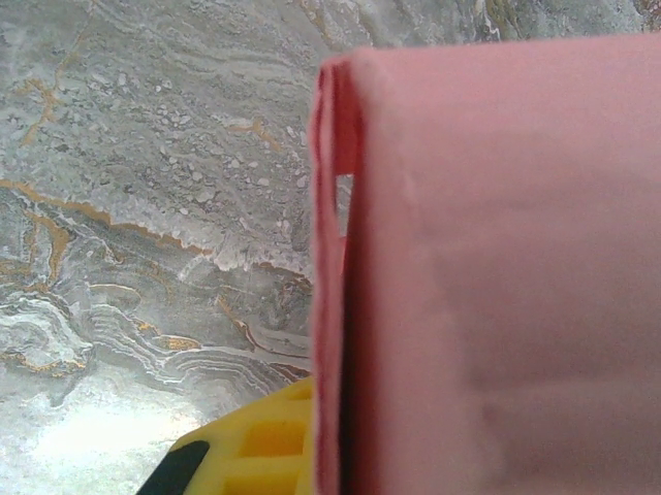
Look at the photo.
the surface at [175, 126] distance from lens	14.1 cm.
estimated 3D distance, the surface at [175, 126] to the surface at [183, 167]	1.4 cm.
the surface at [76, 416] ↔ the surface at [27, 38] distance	12.3 cm.
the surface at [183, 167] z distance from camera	14.4 cm.
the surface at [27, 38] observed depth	12.0 cm.
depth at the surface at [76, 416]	14.0 cm.
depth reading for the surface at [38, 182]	12.6 cm.
